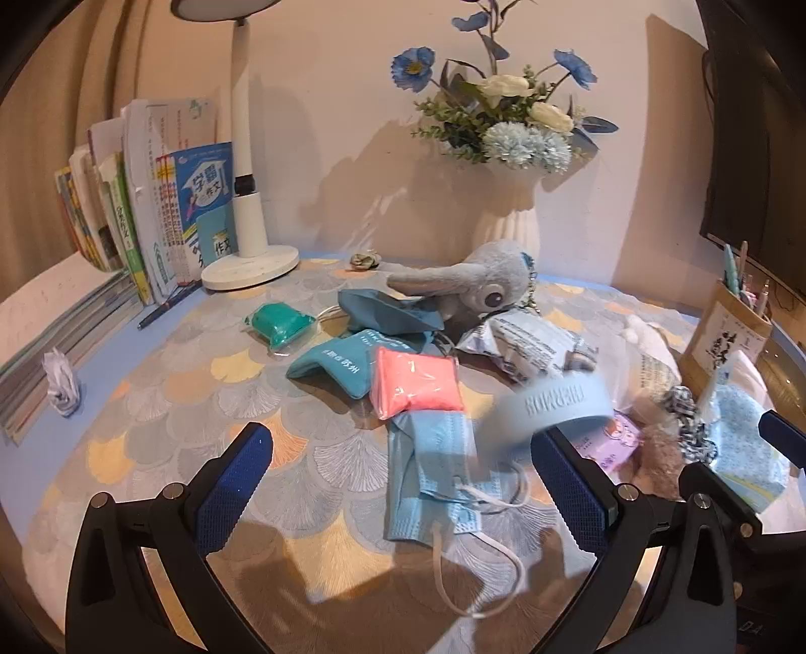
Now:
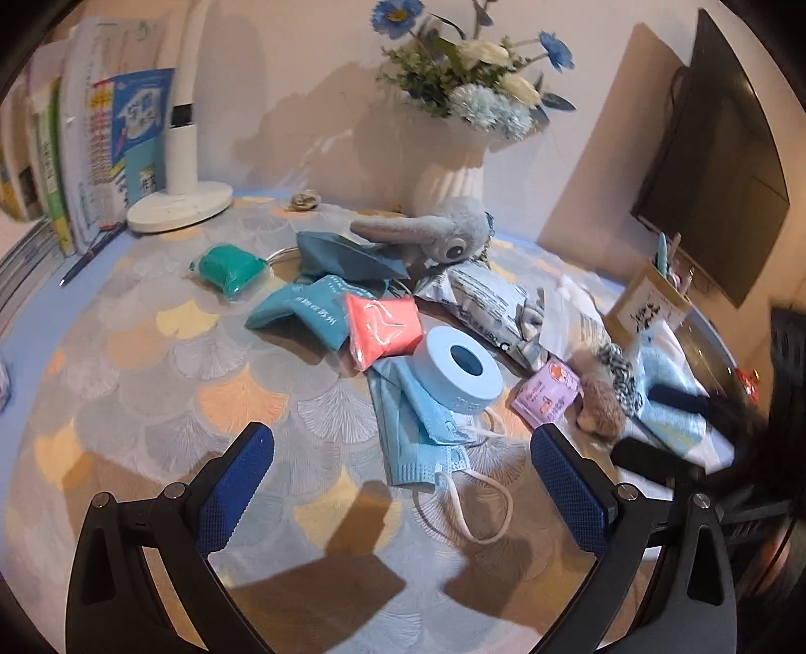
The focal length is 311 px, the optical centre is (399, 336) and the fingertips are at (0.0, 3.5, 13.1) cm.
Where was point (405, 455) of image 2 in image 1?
[402, 509]
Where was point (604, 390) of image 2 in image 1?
[665, 443]
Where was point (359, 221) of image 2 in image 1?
[394, 275]
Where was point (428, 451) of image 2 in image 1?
[428, 506]
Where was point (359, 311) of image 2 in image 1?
[388, 363]
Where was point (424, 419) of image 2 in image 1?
[426, 472]
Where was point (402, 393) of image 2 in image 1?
[413, 446]
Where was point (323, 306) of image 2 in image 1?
[349, 357]
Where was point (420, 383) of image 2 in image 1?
[437, 437]
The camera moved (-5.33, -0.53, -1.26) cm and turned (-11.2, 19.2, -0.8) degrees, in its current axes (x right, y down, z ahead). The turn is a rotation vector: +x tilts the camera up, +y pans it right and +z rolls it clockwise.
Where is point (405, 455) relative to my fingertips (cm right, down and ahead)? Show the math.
In image 1: (402, 509)
Lens distortion: large, but it has little effect on this depth
With the camera's turn undone = (402, 509) rotated by (11.2, -19.2, 0.8) degrees = (296, 442)
Disparity in x = 296 - 405 = -109 px
Pixels from centre = 296 - 399 = -103 px
Depth = (focal length · move right - pixels from centre · move ahead) / disparity = (311 · (-5.33) - (-103) · (-1.26)) / (-109) = (-1657.63 - 129.78) / (-109) = -1787.41 / (-109) = 16.4 cm
Right of the camera ≈ 0.3 cm
Down from the camera ≈ 6.6 cm
Offset = (right, down, depth) - fingertips = (0.3, 6.6, 16.4) - (0.0, 3.5, 13.1) = (0.3, 3.1, 3.3) cm
Between the fingers? no
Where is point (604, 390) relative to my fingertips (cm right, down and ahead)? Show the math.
In image 1: (665, 443)
Lens distortion: too large to triangulate
Depth by eye ≈ 22.1 cm
Right of the camera ≈ 17.5 cm
Down from the camera ≈ 4.7 cm
Offset = (right, down, depth) - fingertips = (17.5, 4.7, 22.1) - (0.0, 3.5, 13.1) = (17.5, 1.2, 9.0) cm
Between the fingers? no
